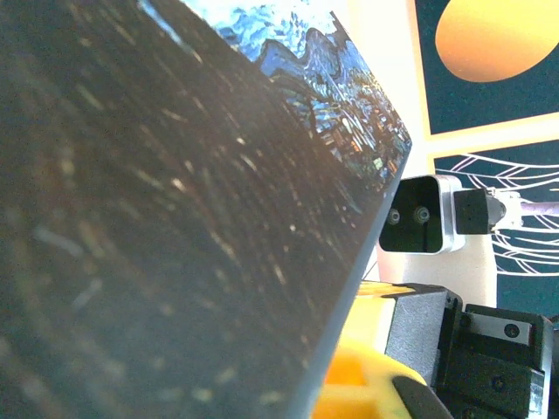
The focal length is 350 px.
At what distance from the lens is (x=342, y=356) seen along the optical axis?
0.231ft

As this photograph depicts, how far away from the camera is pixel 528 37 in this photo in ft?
1.764

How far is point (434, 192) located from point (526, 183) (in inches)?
19.76

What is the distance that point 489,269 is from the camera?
17.4 centimetres

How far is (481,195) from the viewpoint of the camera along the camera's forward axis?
170 millimetres

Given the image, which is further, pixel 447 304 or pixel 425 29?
pixel 425 29

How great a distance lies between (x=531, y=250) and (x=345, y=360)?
2.103 feet

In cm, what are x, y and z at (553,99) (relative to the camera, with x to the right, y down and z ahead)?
(42.9, -17.5, 53.3)

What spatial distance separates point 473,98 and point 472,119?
0.035 meters

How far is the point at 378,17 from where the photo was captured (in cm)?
62.2

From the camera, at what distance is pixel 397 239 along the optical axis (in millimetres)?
196

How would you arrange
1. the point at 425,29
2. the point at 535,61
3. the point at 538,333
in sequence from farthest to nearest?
the point at 425,29
the point at 535,61
the point at 538,333

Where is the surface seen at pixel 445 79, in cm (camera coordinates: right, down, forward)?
(29.0, -22.8, 59.3)

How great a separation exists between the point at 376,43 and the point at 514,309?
1.733ft

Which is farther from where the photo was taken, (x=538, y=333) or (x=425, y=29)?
(x=425, y=29)

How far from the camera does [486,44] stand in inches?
22.16

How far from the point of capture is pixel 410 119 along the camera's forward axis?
2.033 feet
